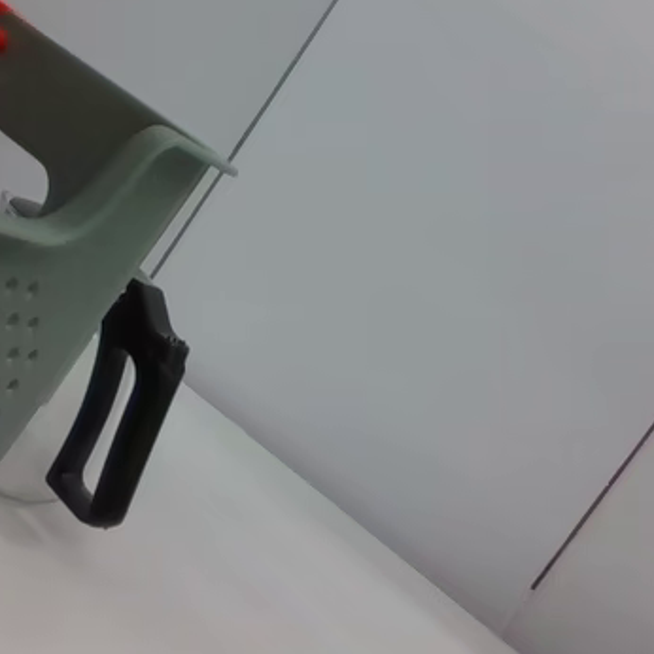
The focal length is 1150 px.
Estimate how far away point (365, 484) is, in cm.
90.5
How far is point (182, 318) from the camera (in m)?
0.97
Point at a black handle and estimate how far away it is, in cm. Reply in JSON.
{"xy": [138, 333], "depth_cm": 50.6}
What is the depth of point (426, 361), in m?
0.89
